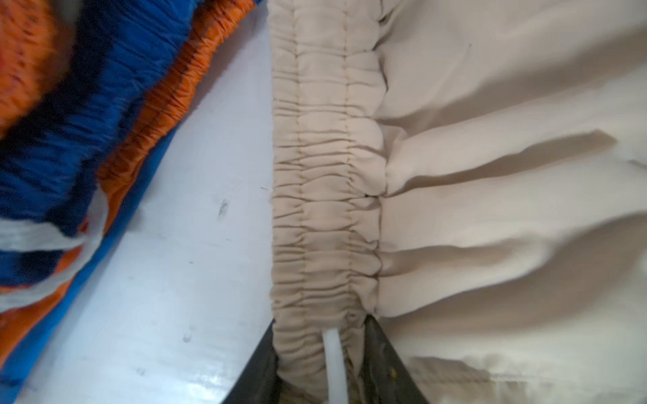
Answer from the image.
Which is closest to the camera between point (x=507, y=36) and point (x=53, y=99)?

Point (x=53, y=99)

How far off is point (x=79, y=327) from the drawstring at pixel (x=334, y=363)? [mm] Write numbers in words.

One hundred five millimetres

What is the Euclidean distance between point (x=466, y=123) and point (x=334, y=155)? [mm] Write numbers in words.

Fifty-five millimetres

